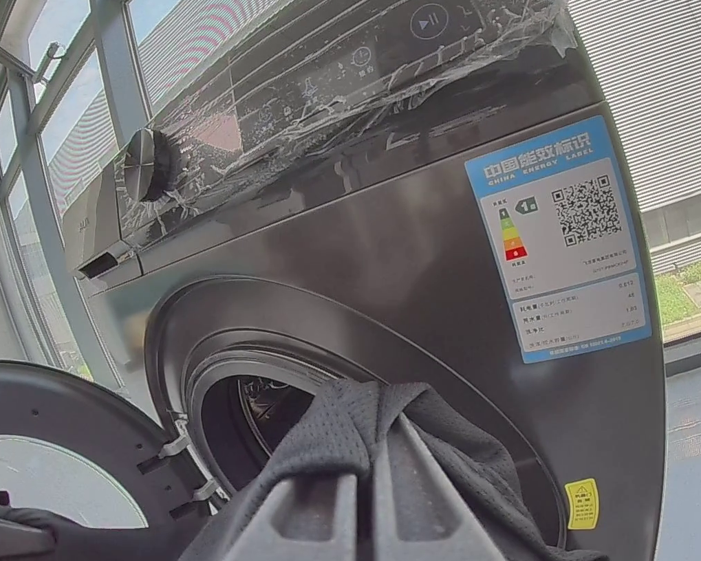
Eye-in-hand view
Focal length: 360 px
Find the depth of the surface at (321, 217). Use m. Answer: I'd say 0.203 m.
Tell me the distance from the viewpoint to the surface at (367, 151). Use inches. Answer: Roughly 6.9 in.
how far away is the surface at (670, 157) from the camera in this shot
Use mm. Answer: 650 mm from the camera.
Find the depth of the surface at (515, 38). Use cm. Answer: Maybe 11.7 cm.
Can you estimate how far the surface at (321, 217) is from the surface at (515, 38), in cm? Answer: 13.6 cm or so.
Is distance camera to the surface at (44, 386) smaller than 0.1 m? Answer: No
